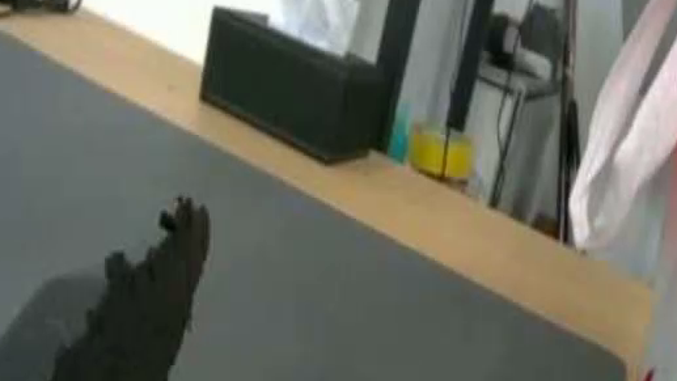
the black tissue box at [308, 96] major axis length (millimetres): 264
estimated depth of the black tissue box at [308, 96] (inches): 33.2
